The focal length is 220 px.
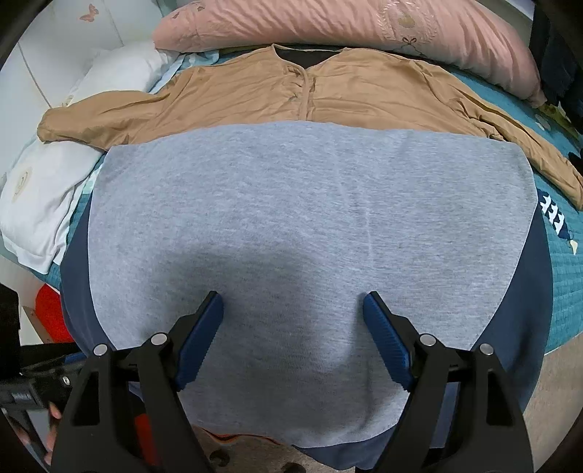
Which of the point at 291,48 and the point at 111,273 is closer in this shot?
the point at 111,273

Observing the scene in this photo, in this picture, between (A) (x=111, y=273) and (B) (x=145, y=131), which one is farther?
(B) (x=145, y=131)

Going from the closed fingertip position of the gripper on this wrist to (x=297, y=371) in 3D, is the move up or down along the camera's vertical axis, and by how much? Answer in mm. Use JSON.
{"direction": "down", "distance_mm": 29}

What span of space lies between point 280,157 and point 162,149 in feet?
0.35

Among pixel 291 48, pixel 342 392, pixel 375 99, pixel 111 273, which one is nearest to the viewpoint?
pixel 342 392

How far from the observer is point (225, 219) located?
125 millimetres

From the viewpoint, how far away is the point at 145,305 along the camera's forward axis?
11.2 cm

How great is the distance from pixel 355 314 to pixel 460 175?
0.408ft

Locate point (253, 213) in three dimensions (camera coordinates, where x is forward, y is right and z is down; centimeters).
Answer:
(12.5, -2.1, -1.4)

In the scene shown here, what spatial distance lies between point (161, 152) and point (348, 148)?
0.15 metres

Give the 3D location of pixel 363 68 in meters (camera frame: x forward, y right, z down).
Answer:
(0.276, 0.120, -0.278)

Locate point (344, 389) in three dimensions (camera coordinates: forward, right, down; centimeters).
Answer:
(9.0, 2.7, 7.5)

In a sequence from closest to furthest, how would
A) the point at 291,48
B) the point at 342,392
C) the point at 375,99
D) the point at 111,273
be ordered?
the point at 342,392, the point at 111,273, the point at 375,99, the point at 291,48

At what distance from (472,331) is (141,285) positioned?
19.8 cm

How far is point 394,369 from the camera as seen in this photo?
0.07 m

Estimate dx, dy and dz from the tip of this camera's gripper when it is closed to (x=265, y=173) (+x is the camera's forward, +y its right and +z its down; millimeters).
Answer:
(6, -17, -76)

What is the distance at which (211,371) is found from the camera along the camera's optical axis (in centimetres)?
10.0

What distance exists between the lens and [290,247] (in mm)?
117

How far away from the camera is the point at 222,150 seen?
0.14 metres

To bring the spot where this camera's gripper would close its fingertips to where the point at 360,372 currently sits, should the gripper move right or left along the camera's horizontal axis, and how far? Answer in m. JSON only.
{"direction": "right", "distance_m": 0.033}

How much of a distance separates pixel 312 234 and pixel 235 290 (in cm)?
5.0

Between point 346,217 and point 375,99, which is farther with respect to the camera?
point 375,99

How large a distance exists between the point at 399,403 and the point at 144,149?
269 mm

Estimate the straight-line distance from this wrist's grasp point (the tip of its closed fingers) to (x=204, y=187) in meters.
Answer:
0.09

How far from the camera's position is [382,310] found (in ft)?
0.29

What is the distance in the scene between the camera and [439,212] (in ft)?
0.38

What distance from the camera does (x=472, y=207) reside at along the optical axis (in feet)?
0.36
